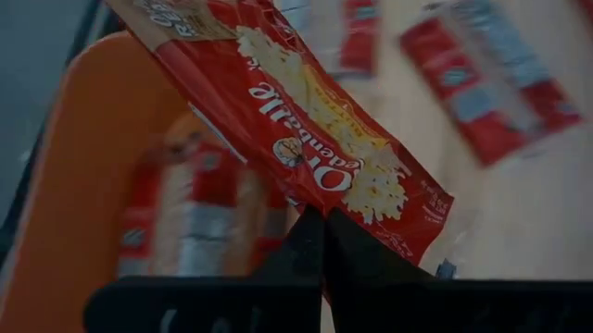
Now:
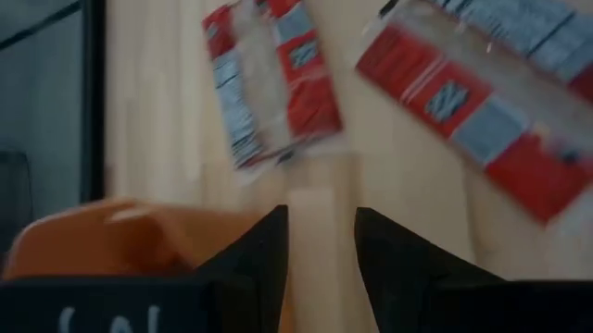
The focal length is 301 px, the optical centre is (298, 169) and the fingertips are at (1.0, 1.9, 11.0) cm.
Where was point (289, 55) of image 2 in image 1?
[355, 9]
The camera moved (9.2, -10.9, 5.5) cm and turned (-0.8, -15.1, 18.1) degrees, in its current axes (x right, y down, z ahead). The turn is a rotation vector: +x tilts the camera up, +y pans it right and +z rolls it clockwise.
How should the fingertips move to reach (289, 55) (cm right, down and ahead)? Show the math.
Same point in image 1: (355, 9)
Lens distortion: small
With the camera's turn undone = (355, 9) rotated by (0.8, 15.1, -18.1) degrees = (383, -31)
Shift in x = 383 - 289 = 94 px
Pixels from centre = 383 - 298 = 85 px
Depth = (focal length · move right - pixels from centre · move ahead) / shift = (301 · 9.2 - 85 · 5.5) / 94 = (2769.2 - 467.5) / 94 = 2301.7 / 94 = 24.5 cm
Right of the camera = (x - centre x) · depth / focal length = (289 - 298) · 24.5 / 301 = -0.7 cm
Down from the camera = (y - centre y) · depth / focal length = (55 - 169) · 24.5 / 301 = -9.3 cm
Offset = (right, down, depth) - fingertips = (-0.7, -9.3, 24.5) - (1.0, 1.9, 11.0) = (-1.7, -11.2, 13.5) cm
Would the fingertips close on that exact spot? no
